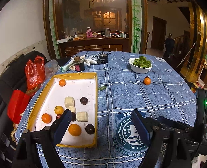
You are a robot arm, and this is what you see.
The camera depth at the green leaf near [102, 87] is 35.6 cm.
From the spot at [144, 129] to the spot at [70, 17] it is 172.7 cm.
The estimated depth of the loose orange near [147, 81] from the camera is 36.2 cm.
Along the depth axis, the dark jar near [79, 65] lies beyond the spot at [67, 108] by 20.3 cm.
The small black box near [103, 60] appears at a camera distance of 54.6 cm.
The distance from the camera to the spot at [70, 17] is 108.5 cm.
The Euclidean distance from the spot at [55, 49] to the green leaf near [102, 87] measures 160.0 cm.
